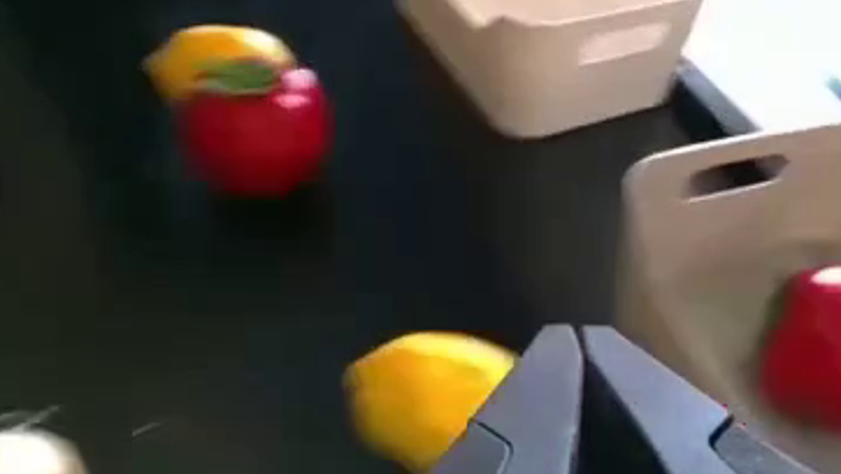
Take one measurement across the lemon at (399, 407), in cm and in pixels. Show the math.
Real size ≈ 5.1 cm
Endpoints: (370, 447), (454, 336)
Size in the image = sqrt((454 - 370)^2 + (447 - 336)^2) = 139 px
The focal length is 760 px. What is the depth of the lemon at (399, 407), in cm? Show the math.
Distance = focal length * real size / size in the image = 760 * 5.1 / 139 = 27.9 cm
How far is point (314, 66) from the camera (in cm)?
46.7
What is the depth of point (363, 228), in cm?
37.6
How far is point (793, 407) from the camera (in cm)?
30.5
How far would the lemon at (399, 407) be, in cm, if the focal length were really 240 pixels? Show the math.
Distance = focal length * real size / size in the image = 240 * 5.1 / 139 = 8.8 cm
